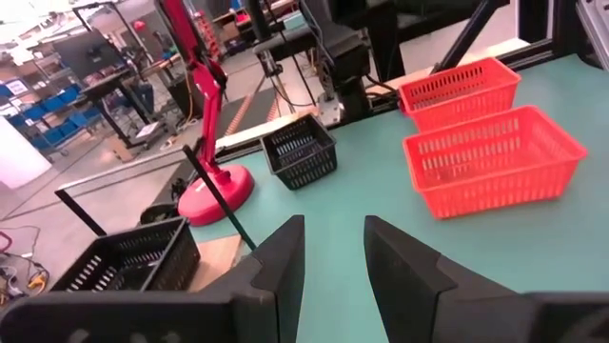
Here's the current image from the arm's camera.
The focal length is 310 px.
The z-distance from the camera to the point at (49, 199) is 3.56 m.
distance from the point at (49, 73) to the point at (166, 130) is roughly 1.93 m
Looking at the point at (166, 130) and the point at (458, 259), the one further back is the point at (166, 130).
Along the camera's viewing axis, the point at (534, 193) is 0.30 m out.
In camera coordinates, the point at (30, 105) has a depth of 4.06 m.
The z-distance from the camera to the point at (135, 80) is 3.59 m.
